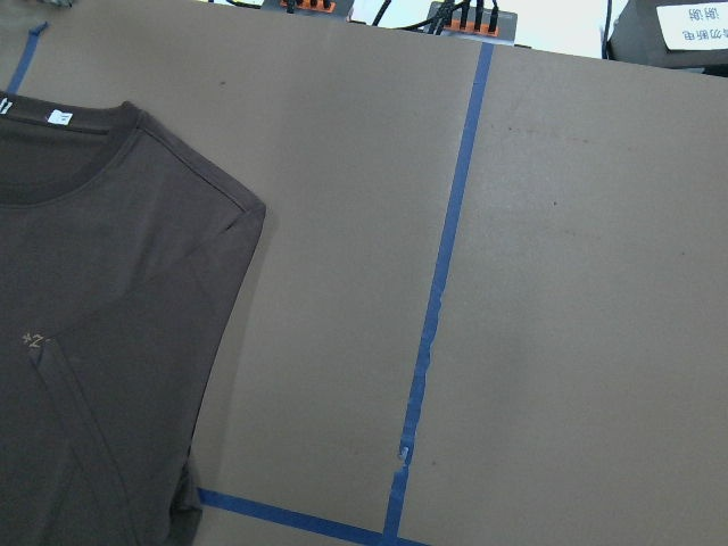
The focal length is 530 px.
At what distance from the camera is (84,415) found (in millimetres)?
387

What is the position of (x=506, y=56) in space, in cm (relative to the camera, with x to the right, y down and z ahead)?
(12.0, -18.3, 44.8)

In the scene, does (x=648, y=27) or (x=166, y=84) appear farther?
(x=648, y=27)

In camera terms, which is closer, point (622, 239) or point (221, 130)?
point (622, 239)

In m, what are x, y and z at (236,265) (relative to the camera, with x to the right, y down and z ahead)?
(-0.101, -0.004, 0.411)

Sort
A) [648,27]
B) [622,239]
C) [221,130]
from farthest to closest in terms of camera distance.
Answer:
1. [648,27]
2. [221,130]
3. [622,239]

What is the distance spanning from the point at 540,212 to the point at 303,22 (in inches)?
10.49

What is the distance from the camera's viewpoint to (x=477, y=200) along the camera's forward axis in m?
0.42

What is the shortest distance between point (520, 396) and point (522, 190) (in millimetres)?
159

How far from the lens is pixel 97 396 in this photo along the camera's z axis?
391 millimetres

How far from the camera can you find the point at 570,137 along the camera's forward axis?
42.6 cm

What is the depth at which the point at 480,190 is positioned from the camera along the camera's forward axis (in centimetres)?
41.8

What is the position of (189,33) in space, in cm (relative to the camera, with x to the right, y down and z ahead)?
(-15.8, -21.3, 47.1)

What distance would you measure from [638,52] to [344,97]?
0.29 metres

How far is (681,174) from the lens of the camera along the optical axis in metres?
0.41

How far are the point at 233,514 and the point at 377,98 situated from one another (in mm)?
340

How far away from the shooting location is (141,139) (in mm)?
445

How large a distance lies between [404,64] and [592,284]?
0.24m

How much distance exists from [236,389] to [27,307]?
0.18 meters

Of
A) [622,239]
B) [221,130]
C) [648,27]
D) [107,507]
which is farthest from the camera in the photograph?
[648,27]

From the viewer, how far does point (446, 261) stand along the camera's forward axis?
1.328 feet

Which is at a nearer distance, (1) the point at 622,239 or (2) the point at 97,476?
(2) the point at 97,476

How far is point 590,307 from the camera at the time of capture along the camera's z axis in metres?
0.39
